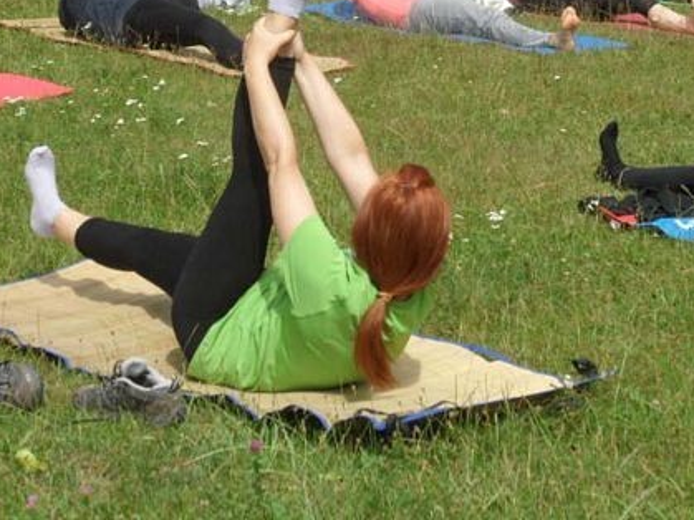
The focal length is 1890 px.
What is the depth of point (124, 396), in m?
5.51
